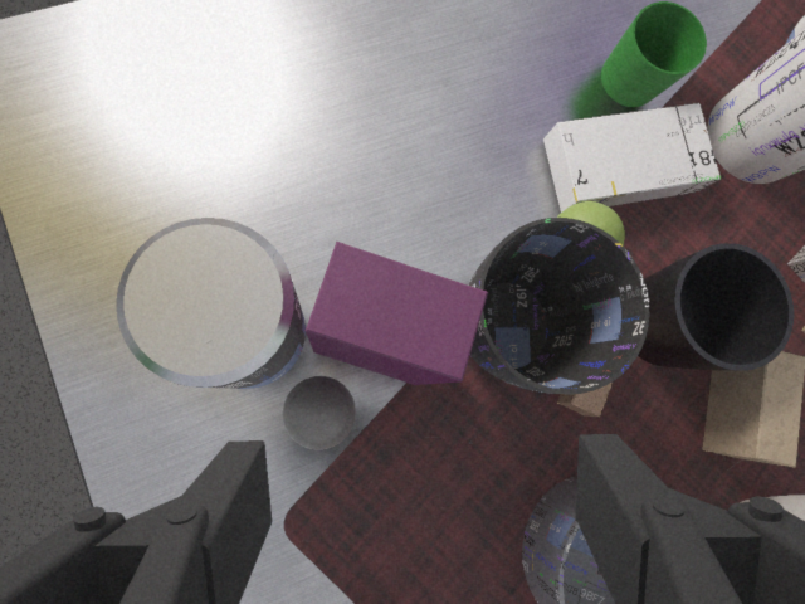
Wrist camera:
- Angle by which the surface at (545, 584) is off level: 89°
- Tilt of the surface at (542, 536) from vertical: 1°
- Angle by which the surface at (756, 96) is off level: 87°
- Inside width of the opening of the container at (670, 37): 0.05 m
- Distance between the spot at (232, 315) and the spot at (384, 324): 0.06 m
